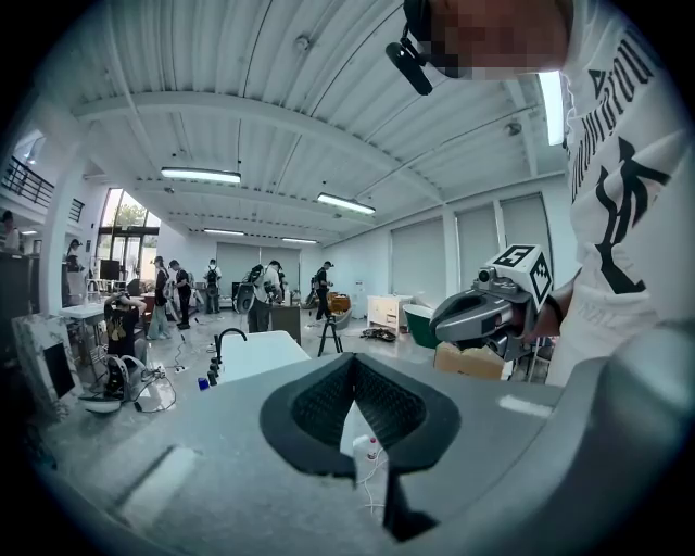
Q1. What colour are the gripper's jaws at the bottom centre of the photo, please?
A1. The gripper's jaws are black.

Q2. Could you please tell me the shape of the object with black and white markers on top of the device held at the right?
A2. Cube-shaped

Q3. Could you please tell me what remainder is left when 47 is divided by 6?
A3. A remainder of 5

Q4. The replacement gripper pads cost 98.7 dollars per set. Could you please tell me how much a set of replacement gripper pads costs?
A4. A set of replacement gripper pads costs 98.7 dollars.

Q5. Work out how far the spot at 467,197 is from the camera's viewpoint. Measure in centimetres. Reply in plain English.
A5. Around 267 cm.

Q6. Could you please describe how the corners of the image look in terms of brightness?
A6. Very dark, nearly black

